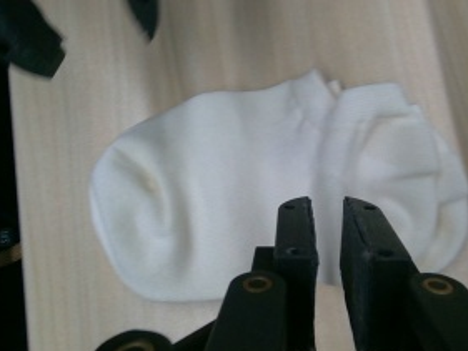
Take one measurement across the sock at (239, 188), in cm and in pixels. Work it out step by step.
Real size ≈ 16.6 cm
Edges: (90, 207), (460, 160)
Size in pixels = √((460 − 90)² + (207 − 160)²) = 373 px
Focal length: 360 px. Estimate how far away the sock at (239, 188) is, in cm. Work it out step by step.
Distance from the camera = focal length × real size ÷ size in pixels = 360 × 16.6 ÷ 373 = 16.0 cm
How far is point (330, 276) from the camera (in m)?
0.15
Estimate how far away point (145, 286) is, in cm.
15.8
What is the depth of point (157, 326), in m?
0.16
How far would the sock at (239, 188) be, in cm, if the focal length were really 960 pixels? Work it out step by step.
Distance from the camera = focal length × real size ÷ size in pixels = 960 × 16.6 ÷ 373 = 42.7 cm
